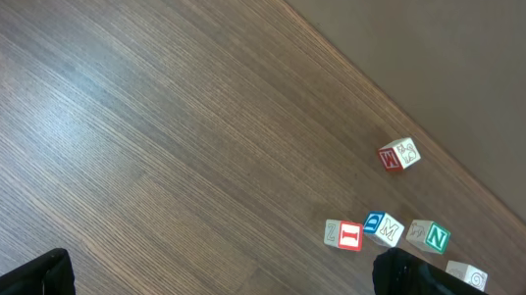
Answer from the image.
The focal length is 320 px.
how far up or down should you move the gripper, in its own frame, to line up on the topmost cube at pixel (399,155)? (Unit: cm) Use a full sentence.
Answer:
The gripper's vertical error to the topmost cube at pixel (399,155), expressed in its own frame, is 10 centimetres down.
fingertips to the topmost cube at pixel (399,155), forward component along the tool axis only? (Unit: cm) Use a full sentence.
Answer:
The forward distance from the fingertips along the approach axis to the topmost cube at pixel (399,155) is 27 centimetres.
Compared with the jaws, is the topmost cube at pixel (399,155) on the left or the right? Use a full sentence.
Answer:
To center on the topmost cube at pixel (399,155), the arm must translate right.
